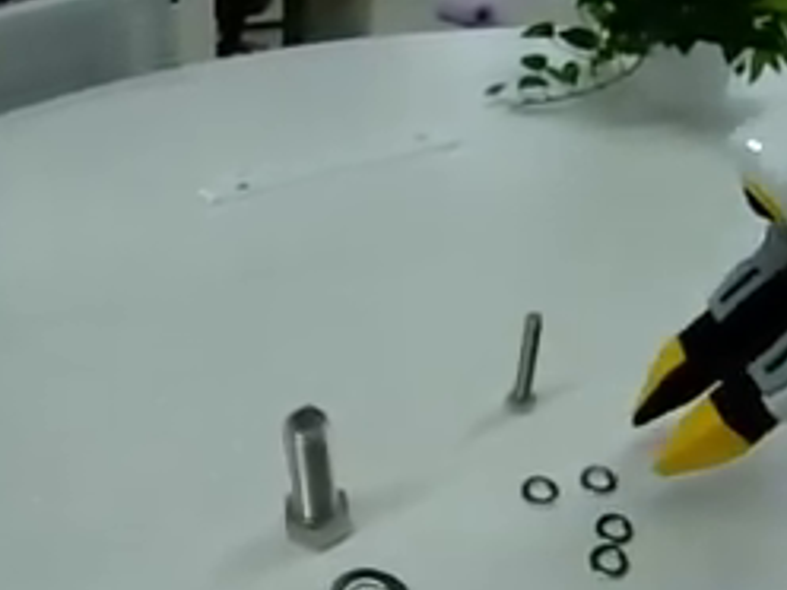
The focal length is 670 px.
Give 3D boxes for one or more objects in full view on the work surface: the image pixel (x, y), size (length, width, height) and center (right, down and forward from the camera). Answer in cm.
large metal bolt: [318, 518]; [2.6, 1.9, 6.7]; [-3.5, 8.3, 27.8] cm

